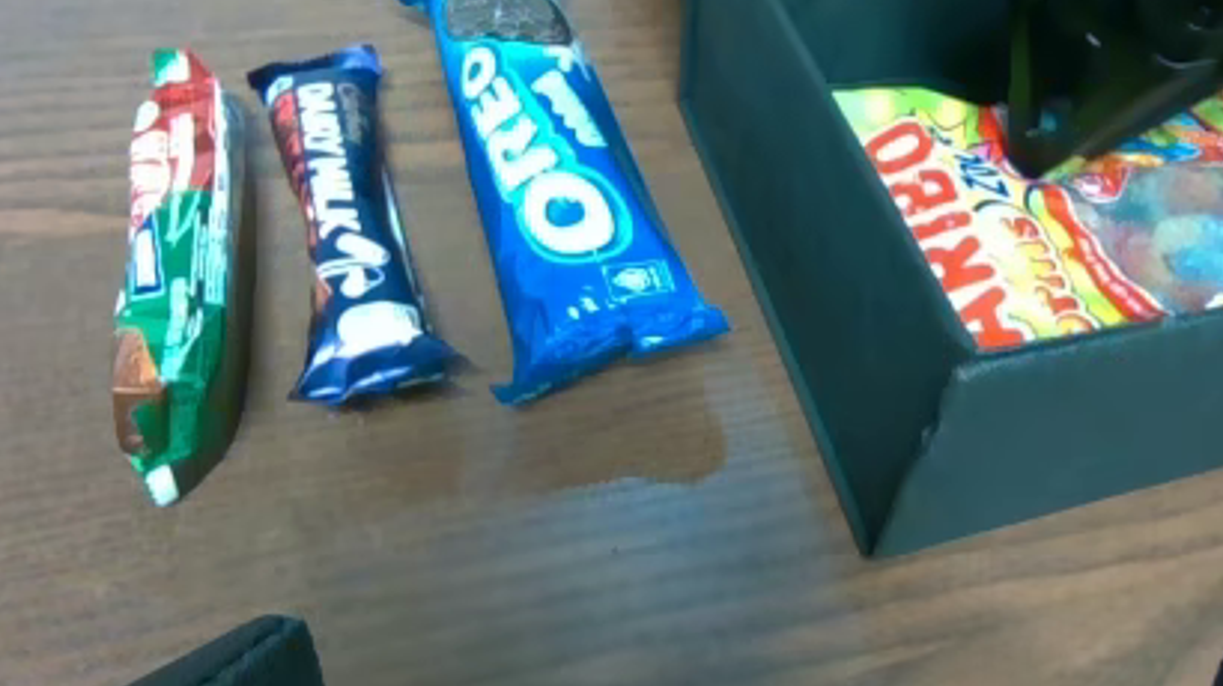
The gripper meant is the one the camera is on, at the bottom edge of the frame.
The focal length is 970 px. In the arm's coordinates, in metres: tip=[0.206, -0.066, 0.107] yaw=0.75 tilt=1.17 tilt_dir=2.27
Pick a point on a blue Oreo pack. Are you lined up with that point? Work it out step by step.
Blue Oreo pack: at (604, 299)
Going straight down, the gripper lands: below the image
Gap right in the image ≈ -0.027 m
Gap up in the image ≈ 0.124 m
Image right, in the arm's axes = (cos(yaw), sin(yaw)) = (cos(0.75), sin(0.75)) = (0.732, 0.682)
Image up, in the arm's axes = (-sin(yaw), cos(yaw)) = (-0.682, 0.732)
Move = gap right × image right + gap up × image up = -0.027 × (0.732, 0.682) + 0.124 × (-0.682, 0.732) = (-0.104, 0.072) m
New position = tip + move = (0.206, -0.066) + (-0.104, 0.072) = (0.102, 0.006) m
Length of the move = √((-0.104)² + 0.072²) = 0.126 m
Lined up (within 0.02 m)? 0.126 ≥ 0.02, so no
